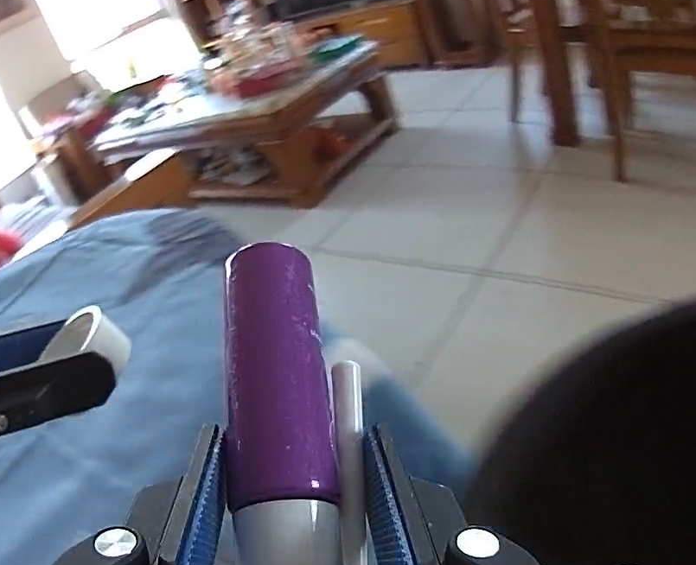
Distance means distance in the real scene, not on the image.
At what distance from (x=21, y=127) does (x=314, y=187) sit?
99.50 inches

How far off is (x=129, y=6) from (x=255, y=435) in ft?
15.39

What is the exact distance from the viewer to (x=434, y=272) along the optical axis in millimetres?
1556

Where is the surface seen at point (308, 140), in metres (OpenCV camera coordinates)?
(-0.149, -0.563, 2.064)

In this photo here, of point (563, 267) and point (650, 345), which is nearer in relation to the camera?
point (650, 345)

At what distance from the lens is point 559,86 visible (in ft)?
6.08

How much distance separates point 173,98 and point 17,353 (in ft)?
8.58

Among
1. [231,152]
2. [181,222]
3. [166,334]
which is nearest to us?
[166,334]

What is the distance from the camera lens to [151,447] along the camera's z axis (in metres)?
0.26

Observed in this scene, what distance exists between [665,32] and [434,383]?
1.34 meters

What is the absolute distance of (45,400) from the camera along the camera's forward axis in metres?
0.15

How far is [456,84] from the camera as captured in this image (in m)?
2.86

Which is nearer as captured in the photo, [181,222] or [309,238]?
[181,222]

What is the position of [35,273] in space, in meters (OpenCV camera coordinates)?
(-0.352, -0.015, 0.534)

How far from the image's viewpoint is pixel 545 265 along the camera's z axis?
4.680 ft

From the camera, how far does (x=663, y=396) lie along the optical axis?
22.7 centimetres

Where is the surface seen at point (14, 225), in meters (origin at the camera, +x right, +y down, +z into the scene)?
(-1.558, -0.293, 2.165)

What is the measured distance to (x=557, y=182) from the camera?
1.75 meters

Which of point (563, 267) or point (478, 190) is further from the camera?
point (478, 190)

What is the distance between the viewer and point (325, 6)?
11.571ft

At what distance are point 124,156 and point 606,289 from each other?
2320mm

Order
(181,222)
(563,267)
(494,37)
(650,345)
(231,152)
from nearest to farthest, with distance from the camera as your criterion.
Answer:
(650,345), (181,222), (563,267), (231,152), (494,37)

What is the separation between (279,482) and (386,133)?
8.359 feet
